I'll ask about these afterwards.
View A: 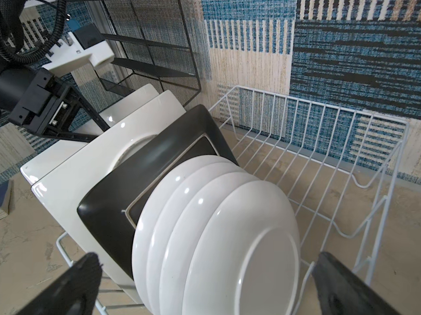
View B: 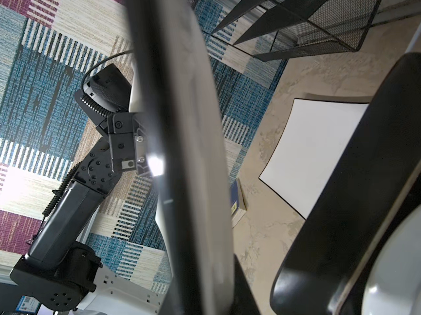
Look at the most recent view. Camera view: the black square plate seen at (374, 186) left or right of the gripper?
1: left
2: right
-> 2: right
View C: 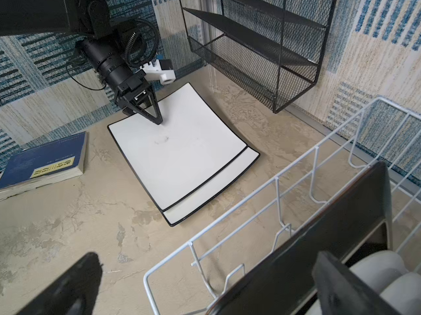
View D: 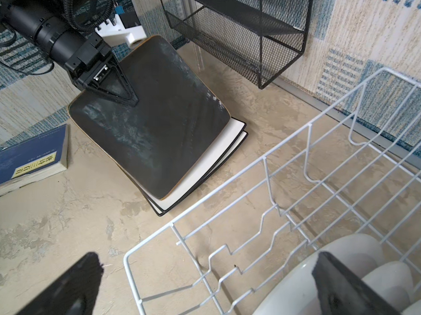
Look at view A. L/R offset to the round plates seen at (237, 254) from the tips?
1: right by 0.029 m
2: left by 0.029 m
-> 1: right by 0.029 m
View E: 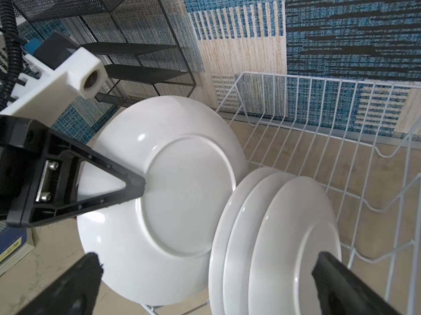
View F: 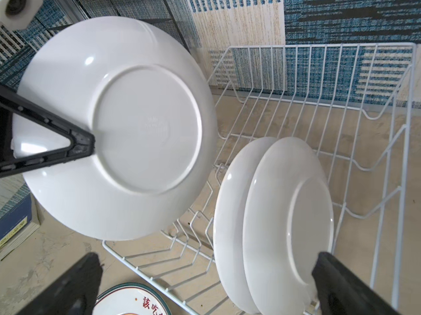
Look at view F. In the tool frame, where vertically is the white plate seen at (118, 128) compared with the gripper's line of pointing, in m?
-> Up by 0.015 m
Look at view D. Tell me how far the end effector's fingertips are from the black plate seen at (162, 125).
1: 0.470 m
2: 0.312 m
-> 2: 0.312 m
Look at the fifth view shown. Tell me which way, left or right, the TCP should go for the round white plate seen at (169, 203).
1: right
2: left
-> 2: left
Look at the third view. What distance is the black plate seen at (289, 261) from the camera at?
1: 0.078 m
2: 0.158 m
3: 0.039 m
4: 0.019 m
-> 2: 0.158 m
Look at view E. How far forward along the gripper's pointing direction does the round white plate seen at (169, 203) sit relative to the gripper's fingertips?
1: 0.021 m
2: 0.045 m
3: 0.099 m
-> 3: 0.099 m
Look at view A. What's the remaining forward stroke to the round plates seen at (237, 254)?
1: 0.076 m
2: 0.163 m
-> 1: 0.076 m
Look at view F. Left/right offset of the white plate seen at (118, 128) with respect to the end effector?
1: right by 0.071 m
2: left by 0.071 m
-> 2: left by 0.071 m
